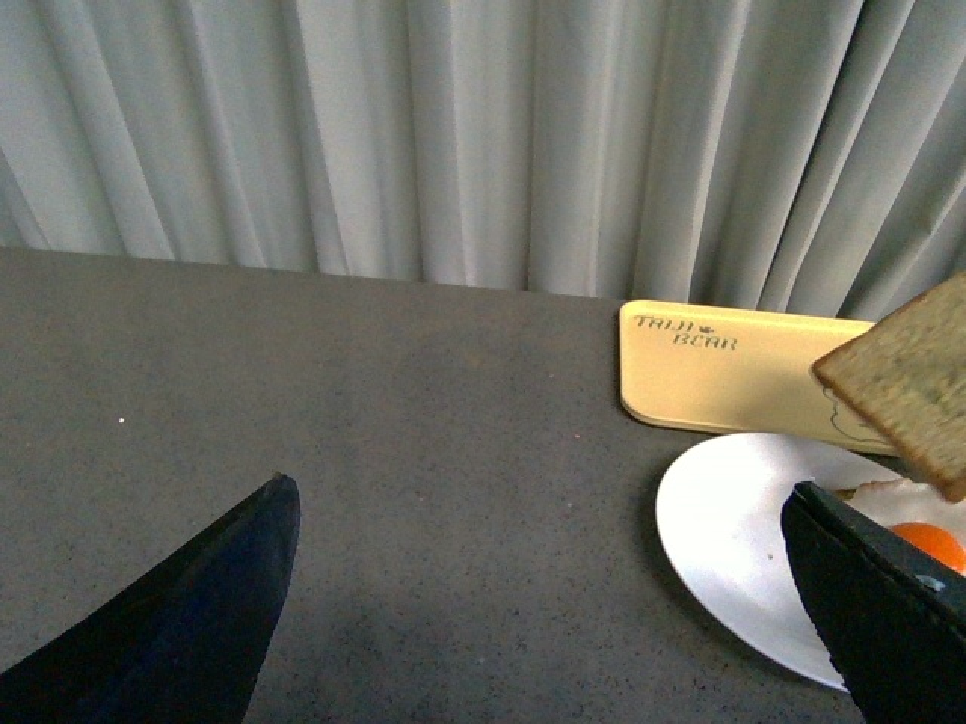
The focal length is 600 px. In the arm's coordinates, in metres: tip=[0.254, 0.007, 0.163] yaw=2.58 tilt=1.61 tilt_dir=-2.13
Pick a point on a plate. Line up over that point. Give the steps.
Plate: pixel (725, 528)
Going straight down, the gripper lands: below the image
Error right in the image ≈ 0.164 m
Error up in the image ≈ 0.232 m
Image right, in the arm's axes = (cos(yaw), sin(yaw)) = (cos(2.58), sin(2.58)) = (-0.846, 0.533)
Image up, in the arm's axes = (-sin(yaw), cos(yaw)) = (-0.533, -0.846)
Move = error right · image right + error up · image up = 0.164 · (-0.846, 0.533) + 0.232 · (-0.533, -0.846) = (-0.262, -0.109) m
Target = tip + move = (0.254, 0.007) + (-0.262, -0.109) = (-0.008, -0.102) m
Length of the move = √((-0.262)² + (-0.109)²) = 0.284 m
Already lined up (within 0.02 m)? 0.284 ≥ 0.02, so no
